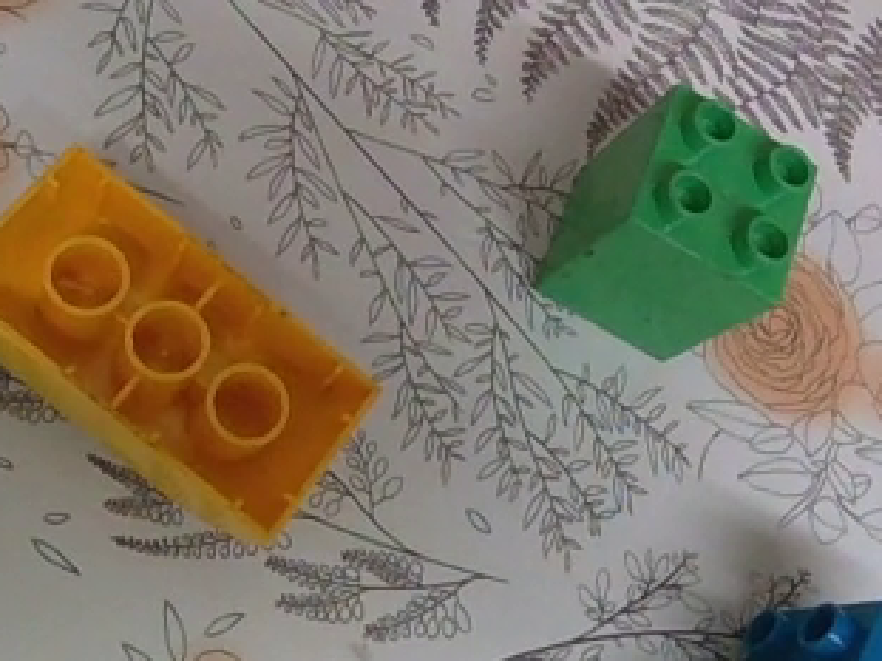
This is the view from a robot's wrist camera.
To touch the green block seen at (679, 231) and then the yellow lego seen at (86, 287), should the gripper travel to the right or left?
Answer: Left
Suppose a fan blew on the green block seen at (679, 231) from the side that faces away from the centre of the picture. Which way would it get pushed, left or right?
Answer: Left
